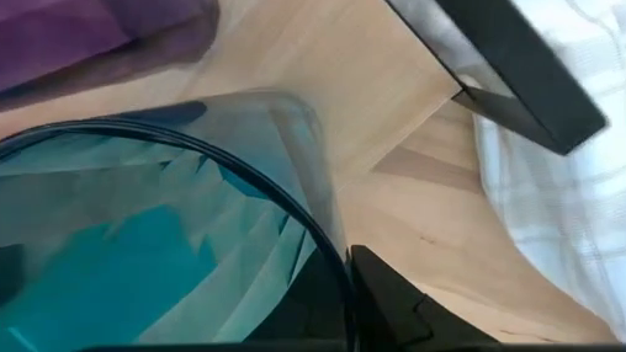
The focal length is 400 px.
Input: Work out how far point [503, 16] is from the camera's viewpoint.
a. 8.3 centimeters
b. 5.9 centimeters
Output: a
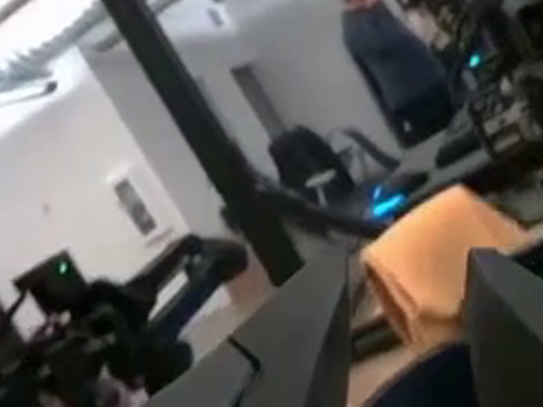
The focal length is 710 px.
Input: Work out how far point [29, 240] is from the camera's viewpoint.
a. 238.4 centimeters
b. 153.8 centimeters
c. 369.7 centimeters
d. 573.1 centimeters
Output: d
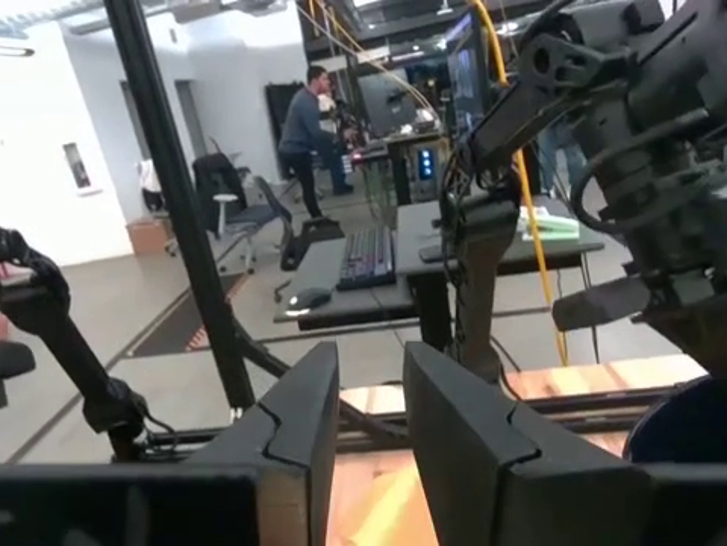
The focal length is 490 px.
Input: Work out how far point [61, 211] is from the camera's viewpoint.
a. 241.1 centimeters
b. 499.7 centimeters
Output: b
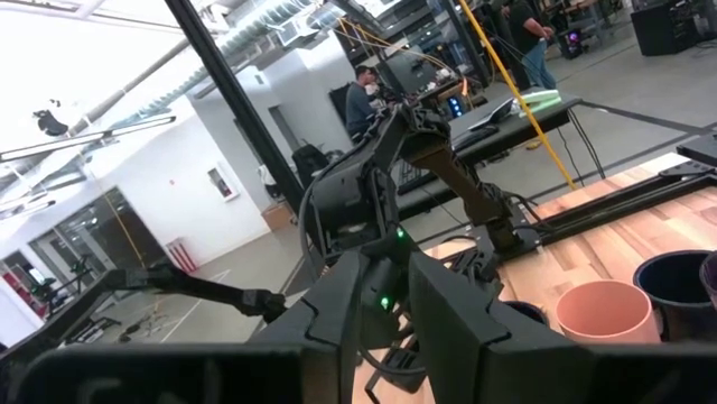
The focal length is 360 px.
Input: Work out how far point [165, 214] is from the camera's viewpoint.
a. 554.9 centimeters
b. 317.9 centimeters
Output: a
